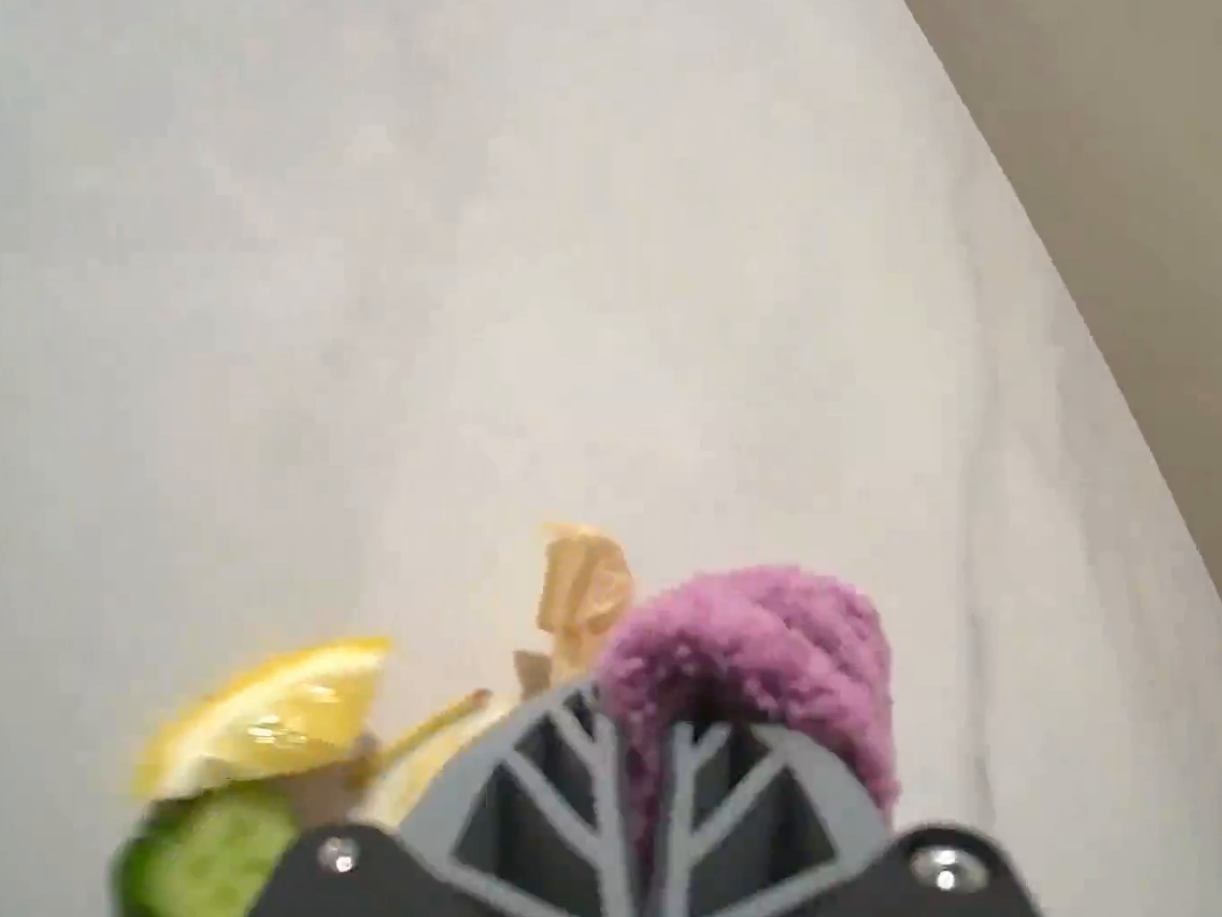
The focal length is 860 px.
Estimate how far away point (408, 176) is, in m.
0.19
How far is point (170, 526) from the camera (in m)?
0.12
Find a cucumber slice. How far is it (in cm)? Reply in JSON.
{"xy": [192, 871], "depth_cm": 9.8}
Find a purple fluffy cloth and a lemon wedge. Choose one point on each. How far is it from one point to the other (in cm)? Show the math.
Purple fluffy cloth: pixel (762, 645), depth ≈ 9.6 cm
Lemon wedge: pixel (295, 711), depth ≈ 11.3 cm
Offset across the image ≈ 6.2 cm
Depth offset = 11.3 − 9.6 = 1.7 cm
Total distance = √(offset across the image² + depth offset²) = √(6.2² + 1.7²) = 6.4 cm
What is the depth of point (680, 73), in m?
0.32
